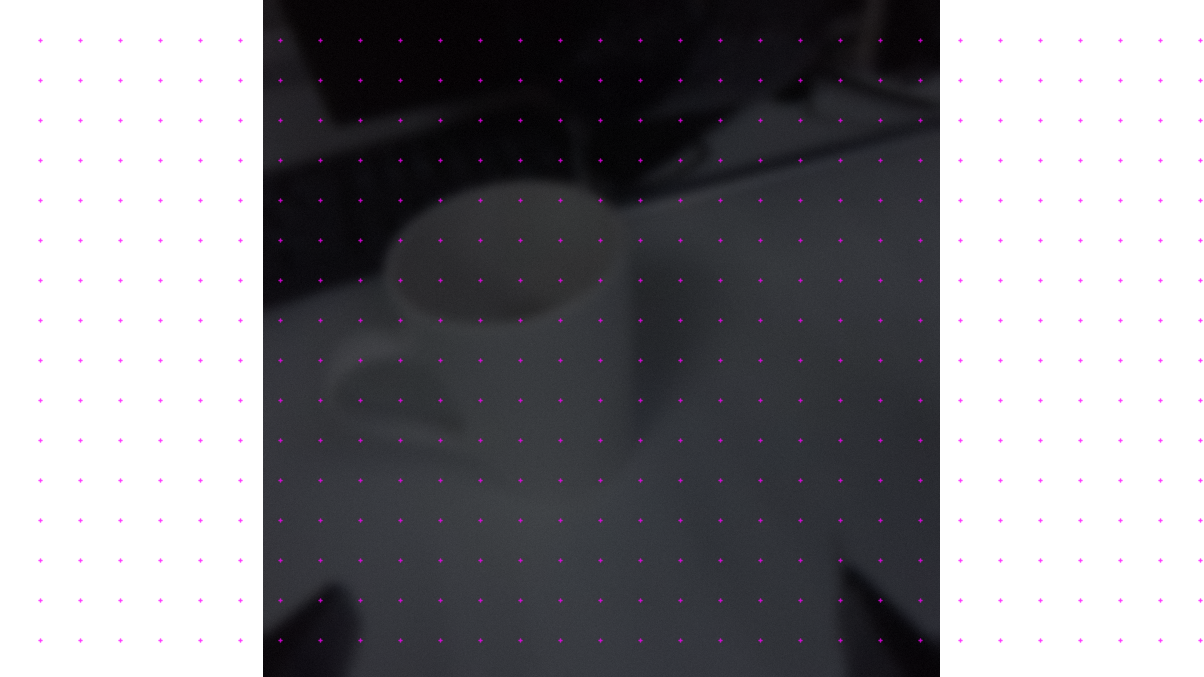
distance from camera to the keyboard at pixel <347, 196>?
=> 43.2 centimetres
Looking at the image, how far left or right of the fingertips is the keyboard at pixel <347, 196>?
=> left by 20.0 centimetres
